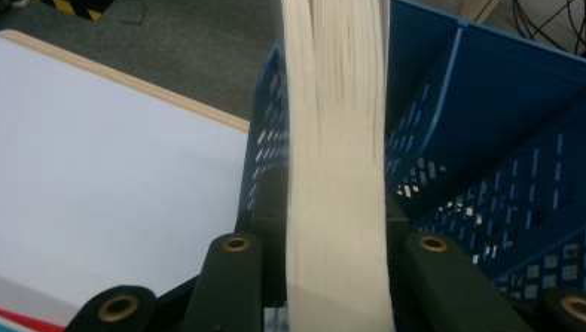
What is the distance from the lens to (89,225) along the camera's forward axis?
37.7 centimetres

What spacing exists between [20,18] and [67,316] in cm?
149.4

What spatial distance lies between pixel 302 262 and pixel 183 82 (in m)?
1.29

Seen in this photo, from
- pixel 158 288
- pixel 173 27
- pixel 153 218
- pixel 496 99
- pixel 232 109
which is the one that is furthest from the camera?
pixel 173 27

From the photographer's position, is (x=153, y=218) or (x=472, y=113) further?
(x=153, y=218)

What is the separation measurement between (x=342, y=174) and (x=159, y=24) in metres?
1.50

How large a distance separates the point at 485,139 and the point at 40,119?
0.52 metres

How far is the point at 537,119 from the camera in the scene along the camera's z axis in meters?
0.21

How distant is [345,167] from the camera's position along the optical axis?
78 millimetres

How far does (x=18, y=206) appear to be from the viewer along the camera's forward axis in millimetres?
378

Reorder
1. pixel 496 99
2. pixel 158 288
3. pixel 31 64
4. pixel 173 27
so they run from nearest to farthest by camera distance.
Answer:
pixel 496 99 → pixel 158 288 → pixel 31 64 → pixel 173 27

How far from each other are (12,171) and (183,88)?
890 mm

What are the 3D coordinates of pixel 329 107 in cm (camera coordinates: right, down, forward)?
(0.9, -1.4, 8.0)

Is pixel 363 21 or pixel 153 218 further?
pixel 153 218

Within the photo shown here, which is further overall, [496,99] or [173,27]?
[173,27]

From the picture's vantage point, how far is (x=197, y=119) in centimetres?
44.3

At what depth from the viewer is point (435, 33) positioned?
18.8cm

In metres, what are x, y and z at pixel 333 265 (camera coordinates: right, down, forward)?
(0.009, 0.023, 0.073)

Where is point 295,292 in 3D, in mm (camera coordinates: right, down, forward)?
(0, 28, 71)

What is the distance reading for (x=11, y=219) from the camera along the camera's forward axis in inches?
14.61

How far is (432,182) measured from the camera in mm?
324

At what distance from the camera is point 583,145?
0.563 ft

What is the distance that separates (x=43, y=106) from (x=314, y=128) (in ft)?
1.64
